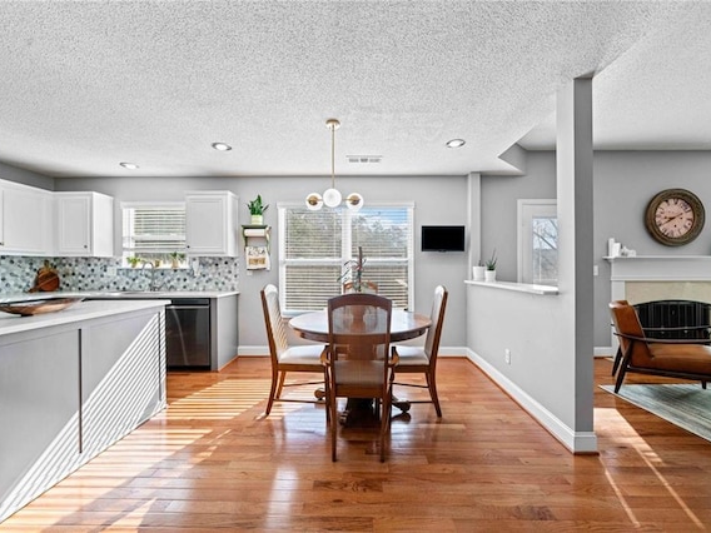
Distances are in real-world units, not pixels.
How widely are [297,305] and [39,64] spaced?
3.49 meters

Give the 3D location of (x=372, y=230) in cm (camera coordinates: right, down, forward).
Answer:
(23, -48, 500)

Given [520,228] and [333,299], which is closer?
[333,299]

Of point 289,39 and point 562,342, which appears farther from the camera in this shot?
point 562,342

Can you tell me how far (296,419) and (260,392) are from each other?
793mm

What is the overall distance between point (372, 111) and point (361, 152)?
104cm

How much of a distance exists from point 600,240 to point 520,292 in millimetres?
2278

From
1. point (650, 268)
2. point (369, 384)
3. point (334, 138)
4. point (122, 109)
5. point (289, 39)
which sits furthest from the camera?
point (650, 268)

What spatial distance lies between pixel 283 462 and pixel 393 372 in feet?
2.95

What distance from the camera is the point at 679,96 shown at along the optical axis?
3.02m

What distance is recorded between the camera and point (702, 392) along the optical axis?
3.42m

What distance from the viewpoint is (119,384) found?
257 centimetres

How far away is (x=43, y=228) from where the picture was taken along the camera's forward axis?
4.56m

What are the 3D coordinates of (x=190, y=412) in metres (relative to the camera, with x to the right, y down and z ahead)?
(-1.36, 1.21, 3.09)

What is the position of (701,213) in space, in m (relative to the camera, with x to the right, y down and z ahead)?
(4.32, -0.66, 4.56)

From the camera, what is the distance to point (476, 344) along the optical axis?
452 centimetres

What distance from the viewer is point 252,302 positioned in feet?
16.4

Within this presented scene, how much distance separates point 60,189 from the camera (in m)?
5.11

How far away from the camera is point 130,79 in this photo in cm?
243

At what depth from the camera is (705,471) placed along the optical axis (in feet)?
6.98

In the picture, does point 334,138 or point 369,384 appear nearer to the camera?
point 369,384

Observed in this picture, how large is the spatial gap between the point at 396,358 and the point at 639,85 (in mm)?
2775

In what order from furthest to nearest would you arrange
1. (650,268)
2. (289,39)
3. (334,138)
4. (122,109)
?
(650,268)
(334,138)
(122,109)
(289,39)
